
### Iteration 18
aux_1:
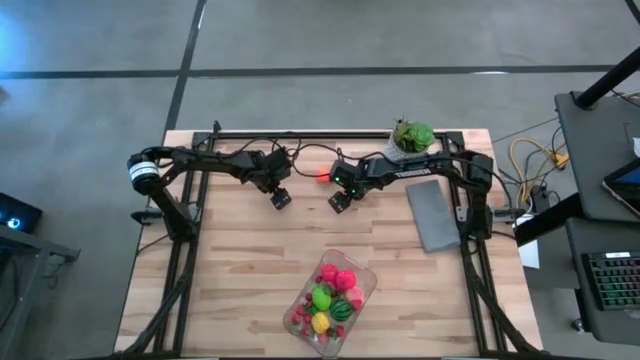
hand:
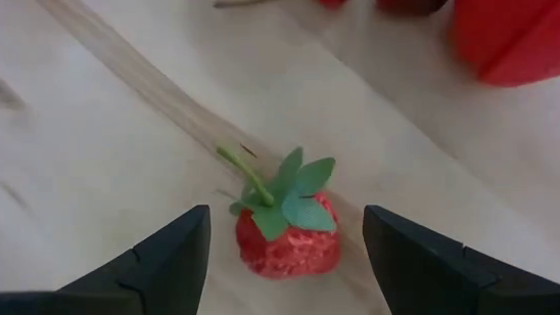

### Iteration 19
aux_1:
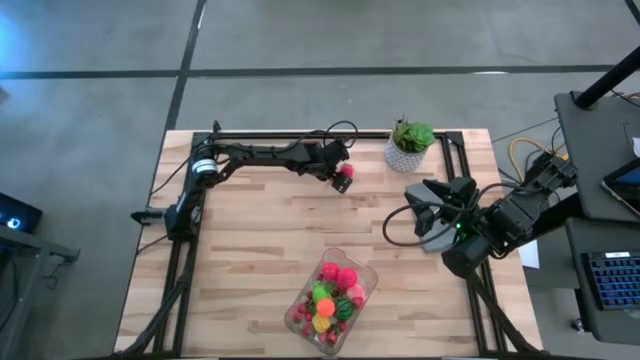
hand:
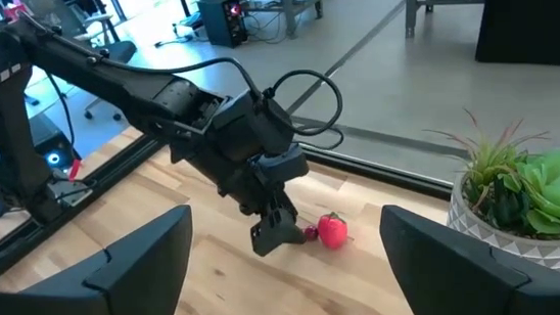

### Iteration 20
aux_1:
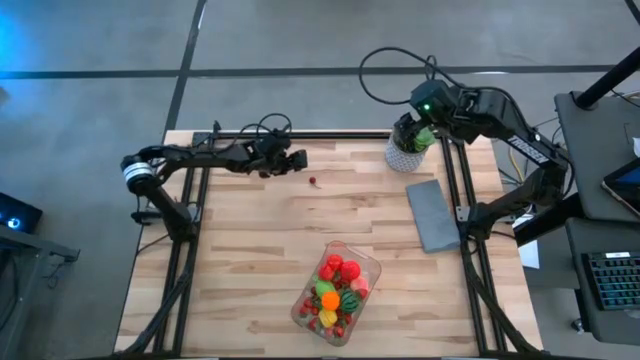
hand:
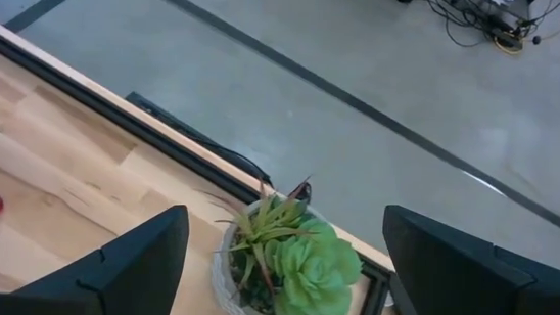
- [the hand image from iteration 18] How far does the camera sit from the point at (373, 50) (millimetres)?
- Close to 117 millimeters.
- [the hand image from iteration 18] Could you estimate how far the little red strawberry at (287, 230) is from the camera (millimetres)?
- Approximately 92 millimeters.
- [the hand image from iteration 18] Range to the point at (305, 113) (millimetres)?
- Its depth is about 119 millimeters.
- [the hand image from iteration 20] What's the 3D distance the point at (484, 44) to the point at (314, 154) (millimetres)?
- Best guess: 1880 millimeters.
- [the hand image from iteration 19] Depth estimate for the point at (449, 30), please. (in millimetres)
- The camera is 3157 millimeters from the point at (449, 30).
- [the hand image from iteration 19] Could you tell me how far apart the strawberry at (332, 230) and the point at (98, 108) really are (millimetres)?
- I get 3329 millimeters.
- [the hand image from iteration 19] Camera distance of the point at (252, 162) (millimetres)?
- The camera is 413 millimeters from the point at (252, 162).
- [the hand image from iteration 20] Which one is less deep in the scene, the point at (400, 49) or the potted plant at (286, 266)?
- The potted plant at (286, 266), I think.
